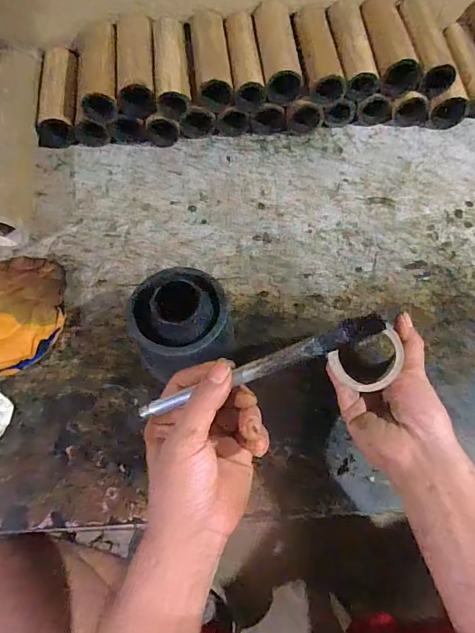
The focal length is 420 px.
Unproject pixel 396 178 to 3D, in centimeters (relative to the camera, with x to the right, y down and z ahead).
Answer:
(23.8, -20.8, 62.8)

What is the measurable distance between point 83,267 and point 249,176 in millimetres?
282

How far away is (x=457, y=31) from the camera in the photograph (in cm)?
68.9

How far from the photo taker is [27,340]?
504 millimetres

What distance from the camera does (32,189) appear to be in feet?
2.027

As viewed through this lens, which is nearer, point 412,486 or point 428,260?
point 412,486

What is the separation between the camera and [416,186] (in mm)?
620

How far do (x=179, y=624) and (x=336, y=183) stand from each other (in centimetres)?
56.6

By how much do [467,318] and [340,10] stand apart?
52.4 cm

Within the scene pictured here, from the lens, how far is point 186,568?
0.908ft

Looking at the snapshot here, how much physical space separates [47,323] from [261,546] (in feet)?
2.136

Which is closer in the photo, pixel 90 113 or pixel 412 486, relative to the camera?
pixel 412 486

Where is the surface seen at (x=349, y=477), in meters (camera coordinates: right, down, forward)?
(0.118, 0.170, 0.442)

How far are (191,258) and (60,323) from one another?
187mm

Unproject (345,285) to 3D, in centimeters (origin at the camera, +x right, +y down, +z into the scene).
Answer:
(14.2, -4.1, 55.0)

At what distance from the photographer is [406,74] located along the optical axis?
61.1 centimetres

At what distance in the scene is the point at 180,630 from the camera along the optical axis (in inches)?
10.90

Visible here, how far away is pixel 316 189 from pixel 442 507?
0.460 meters

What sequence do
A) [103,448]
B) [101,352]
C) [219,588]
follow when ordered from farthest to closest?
[219,588] > [101,352] > [103,448]

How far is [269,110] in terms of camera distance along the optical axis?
25.49 inches

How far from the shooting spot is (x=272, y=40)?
2.008 ft

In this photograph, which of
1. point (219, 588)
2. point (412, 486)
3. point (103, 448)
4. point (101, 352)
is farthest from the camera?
point (219, 588)
